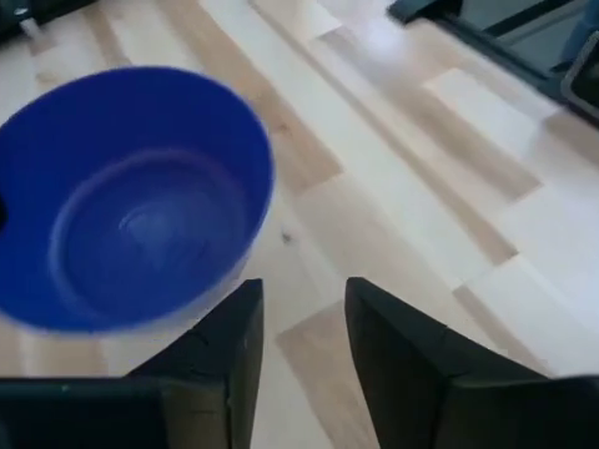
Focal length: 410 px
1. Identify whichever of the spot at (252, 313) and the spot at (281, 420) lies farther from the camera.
spot at (281, 420)
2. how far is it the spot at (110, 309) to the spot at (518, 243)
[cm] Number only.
20.6
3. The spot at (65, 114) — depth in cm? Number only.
17.1
